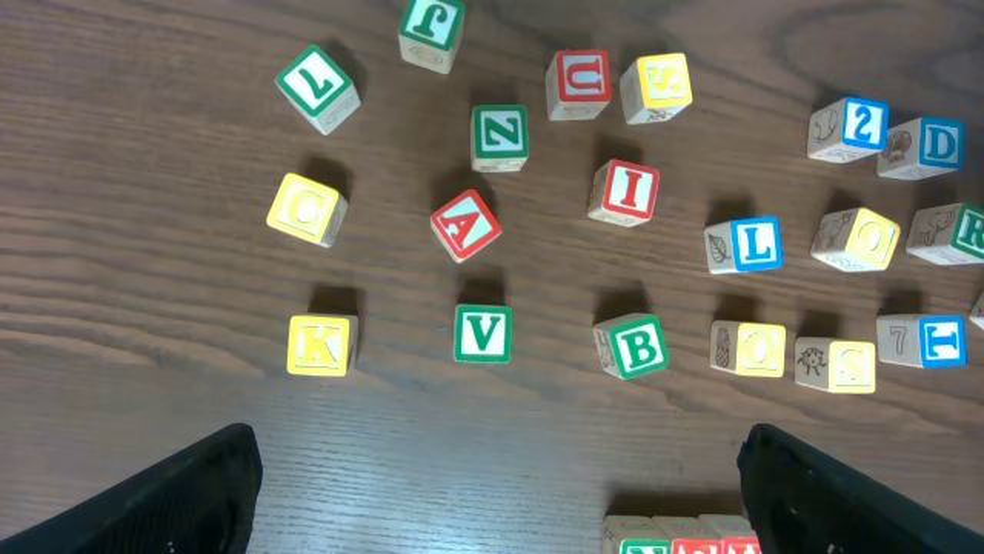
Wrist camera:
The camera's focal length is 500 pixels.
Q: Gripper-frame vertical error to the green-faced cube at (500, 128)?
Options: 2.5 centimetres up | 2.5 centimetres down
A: 2.5 centimetres up
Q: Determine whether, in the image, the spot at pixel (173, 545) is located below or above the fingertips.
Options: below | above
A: below
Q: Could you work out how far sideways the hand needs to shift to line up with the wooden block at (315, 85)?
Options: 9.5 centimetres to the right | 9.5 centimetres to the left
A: 9.5 centimetres to the left
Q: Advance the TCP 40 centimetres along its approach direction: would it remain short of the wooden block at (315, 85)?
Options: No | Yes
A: No
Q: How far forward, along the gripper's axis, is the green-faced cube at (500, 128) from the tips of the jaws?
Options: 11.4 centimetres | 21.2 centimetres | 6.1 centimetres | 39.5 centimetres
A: 21.2 centimetres
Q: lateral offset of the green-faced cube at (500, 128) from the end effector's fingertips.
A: 0.3 centimetres to the right.
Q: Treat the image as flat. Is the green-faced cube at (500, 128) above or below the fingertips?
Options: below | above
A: above
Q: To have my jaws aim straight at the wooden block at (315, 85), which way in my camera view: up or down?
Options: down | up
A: up
